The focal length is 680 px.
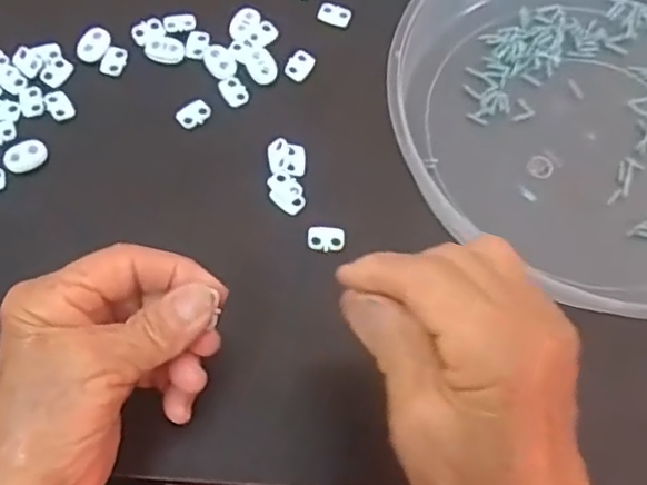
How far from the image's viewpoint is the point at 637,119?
41.3 centimetres

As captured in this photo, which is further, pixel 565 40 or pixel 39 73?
pixel 565 40

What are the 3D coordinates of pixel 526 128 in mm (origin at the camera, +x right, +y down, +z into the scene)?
(111, -62, 404)

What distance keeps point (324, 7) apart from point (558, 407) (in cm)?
28.7

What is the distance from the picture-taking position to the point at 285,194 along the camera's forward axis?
36.3 centimetres

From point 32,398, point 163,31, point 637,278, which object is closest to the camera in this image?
point 32,398

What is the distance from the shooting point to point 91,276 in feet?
0.847

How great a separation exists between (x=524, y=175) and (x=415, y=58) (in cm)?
9.2

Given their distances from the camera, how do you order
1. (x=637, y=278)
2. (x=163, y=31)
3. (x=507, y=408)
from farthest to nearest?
(x=163, y=31) > (x=637, y=278) > (x=507, y=408)

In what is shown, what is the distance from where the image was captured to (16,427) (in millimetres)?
225

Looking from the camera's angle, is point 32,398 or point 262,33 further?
point 262,33

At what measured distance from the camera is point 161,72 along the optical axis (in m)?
0.392

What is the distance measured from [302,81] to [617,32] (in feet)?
0.629

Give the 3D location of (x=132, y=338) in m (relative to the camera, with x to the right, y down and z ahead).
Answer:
(-0.074, 0.038, 0.254)

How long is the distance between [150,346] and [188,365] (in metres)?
0.027

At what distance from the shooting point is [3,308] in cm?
24.8

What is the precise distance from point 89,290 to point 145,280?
0.024m

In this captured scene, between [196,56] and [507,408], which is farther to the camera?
[196,56]

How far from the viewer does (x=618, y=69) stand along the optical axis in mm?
429

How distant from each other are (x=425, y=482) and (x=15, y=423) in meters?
0.144

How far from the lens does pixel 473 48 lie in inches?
16.62

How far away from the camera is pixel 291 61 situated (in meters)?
0.404

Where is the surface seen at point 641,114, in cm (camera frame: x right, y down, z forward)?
(17.6, -7.0, 41.4)
